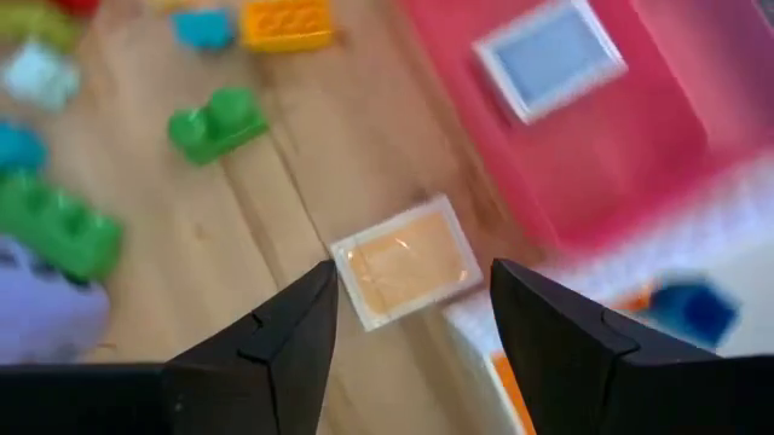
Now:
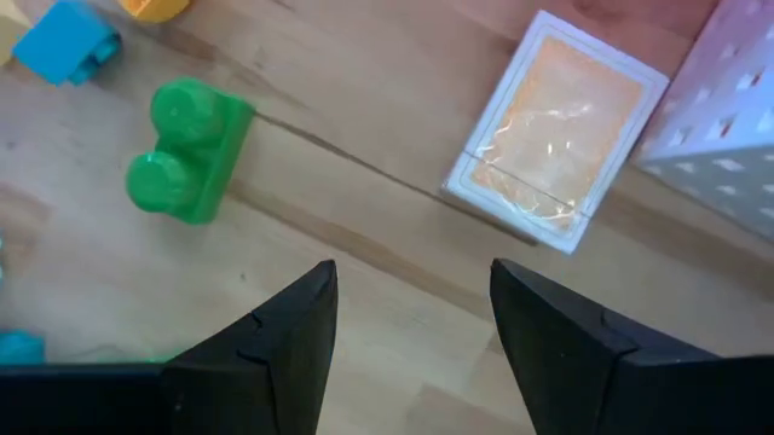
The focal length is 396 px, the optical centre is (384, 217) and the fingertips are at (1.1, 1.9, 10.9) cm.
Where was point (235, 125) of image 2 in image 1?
[249, 130]
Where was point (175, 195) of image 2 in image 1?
[192, 142]
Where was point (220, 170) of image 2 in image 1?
[224, 145]
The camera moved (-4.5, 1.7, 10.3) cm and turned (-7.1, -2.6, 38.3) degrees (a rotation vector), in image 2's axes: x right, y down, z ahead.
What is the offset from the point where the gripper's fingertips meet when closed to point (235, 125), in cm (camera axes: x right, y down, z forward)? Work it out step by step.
Same point in image 1: (249, 130)
Lens distortion: small
Without the rotation = (249, 130) rotated by (7.1, 2.6, -38.3) degrees = (225, 181)
Disparity in y = 181 - 125 = 56 px
Pixels from centre = 181 - 217 = -36 px
Depth = (focal length · move down - pixels from centre · move ahead) / disparity = (396 · 1.7 - (-36) · 10.3) / 56 = (673.2 - (-370.8)) / 56 = 1044 / 56 = 18.6 cm
Right of the camera = (x - centre x) · depth / focal length = (235 - 384) · 18.6 / 396 = -7.0 cm
Down from the camera = (y - centre y) · depth / focal length = (125 - 217) · 18.6 / 396 = -4.3 cm
Offset = (right, down, depth) - fingertips = (-7.0, -4.3, 18.6) - (1.1, 1.9, 10.9) = (-8.1, -6.2, 7.7) cm
If I closed now, would that point be between the fingertips? no
